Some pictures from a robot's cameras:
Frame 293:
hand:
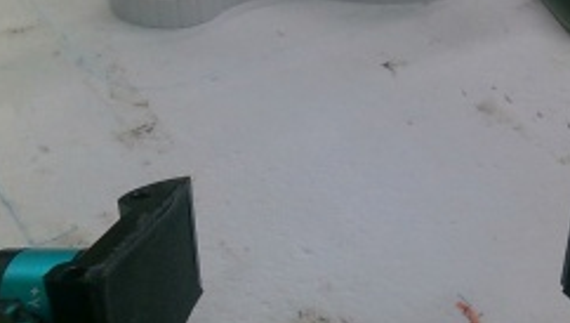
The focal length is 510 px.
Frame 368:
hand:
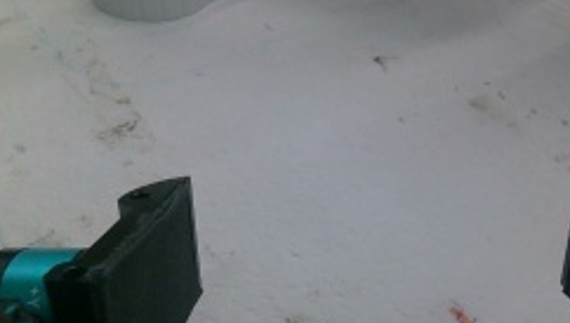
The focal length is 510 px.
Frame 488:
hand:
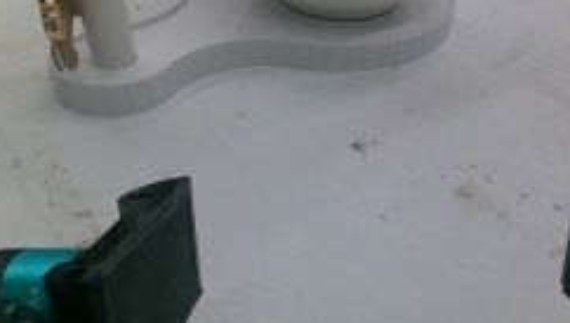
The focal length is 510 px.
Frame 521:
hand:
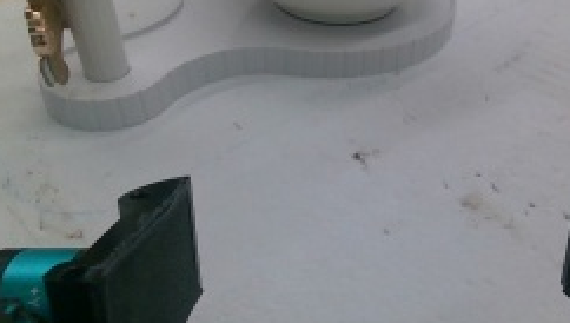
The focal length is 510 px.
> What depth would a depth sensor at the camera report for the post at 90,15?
approximately 228 mm
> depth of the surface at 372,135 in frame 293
approximately 211 mm
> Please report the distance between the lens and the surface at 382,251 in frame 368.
approximately 162 mm
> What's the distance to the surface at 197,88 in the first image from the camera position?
approximately 231 mm
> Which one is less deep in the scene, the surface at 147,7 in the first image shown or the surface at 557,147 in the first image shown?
the surface at 557,147 in the first image shown
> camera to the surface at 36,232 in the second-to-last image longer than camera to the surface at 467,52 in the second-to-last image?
no
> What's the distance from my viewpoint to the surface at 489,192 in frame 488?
approximately 209 mm
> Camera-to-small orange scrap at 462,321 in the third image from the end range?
approximately 144 mm
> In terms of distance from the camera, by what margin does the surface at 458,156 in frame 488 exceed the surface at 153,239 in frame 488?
approximately 140 mm
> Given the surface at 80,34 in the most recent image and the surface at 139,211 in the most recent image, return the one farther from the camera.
the surface at 80,34 in the most recent image
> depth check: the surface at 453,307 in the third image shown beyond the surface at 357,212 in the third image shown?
no
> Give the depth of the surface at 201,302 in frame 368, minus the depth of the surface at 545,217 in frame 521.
-46 mm
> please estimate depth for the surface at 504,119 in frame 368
approximately 216 mm
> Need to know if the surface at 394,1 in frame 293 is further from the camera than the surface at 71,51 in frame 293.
yes
